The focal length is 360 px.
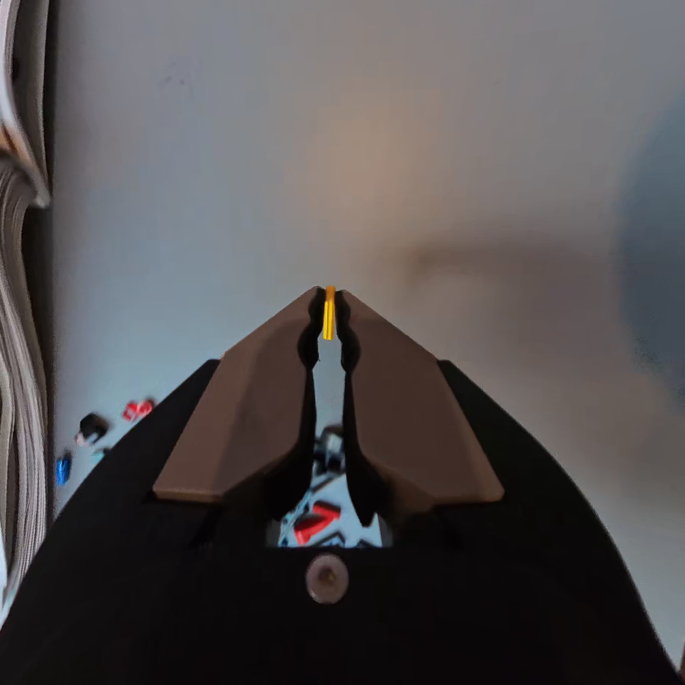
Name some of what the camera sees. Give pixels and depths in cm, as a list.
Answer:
- bare table (413, 106): 16.0 cm

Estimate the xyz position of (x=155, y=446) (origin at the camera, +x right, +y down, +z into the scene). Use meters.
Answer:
(-0.038, 0.021, 0.072)

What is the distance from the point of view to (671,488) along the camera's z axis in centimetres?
19.2

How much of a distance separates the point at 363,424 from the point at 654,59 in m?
0.204

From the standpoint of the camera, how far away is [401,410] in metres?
0.082

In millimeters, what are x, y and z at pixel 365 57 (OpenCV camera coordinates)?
(10, -128, 157)

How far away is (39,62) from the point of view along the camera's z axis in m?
0.155

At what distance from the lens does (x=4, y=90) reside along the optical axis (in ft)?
0.461

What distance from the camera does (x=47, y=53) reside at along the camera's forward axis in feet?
0.523

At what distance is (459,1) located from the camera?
0.496 feet

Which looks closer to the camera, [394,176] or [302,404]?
[302,404]

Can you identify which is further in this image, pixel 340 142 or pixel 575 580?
pixel 340 142

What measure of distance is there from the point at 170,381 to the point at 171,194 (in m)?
0.095

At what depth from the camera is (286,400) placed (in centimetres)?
8.3

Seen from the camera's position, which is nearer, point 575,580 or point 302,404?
point 575,580

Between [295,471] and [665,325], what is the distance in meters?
0.195

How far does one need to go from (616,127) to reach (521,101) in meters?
0.043

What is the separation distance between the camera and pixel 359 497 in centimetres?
7.8
